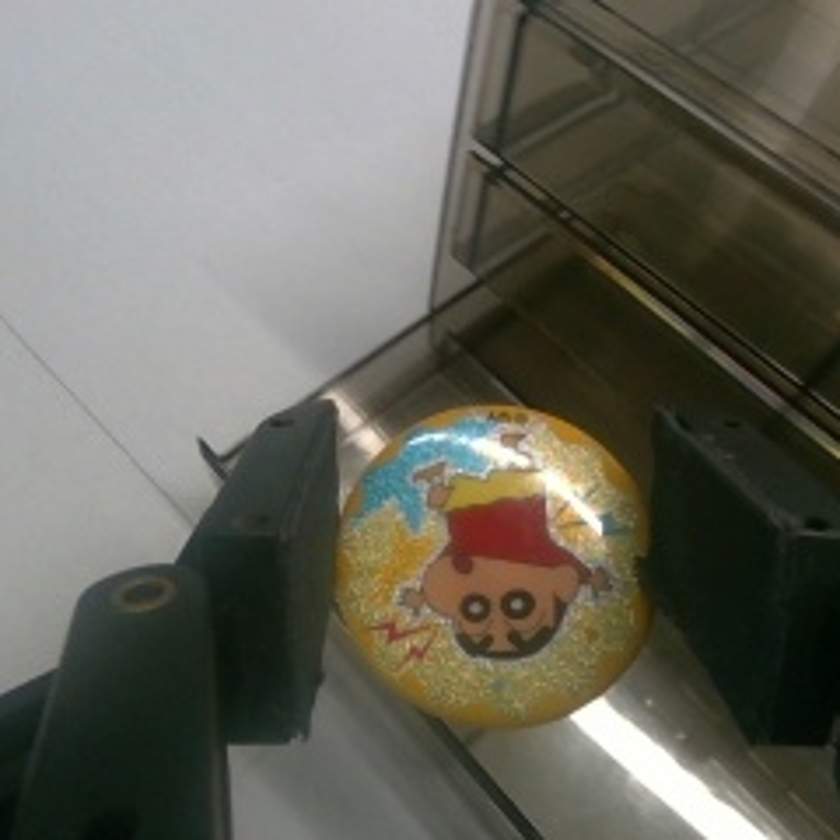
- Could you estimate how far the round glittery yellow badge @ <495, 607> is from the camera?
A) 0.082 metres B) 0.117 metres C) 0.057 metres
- A)
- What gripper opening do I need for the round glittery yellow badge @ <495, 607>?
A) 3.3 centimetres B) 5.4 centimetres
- A)
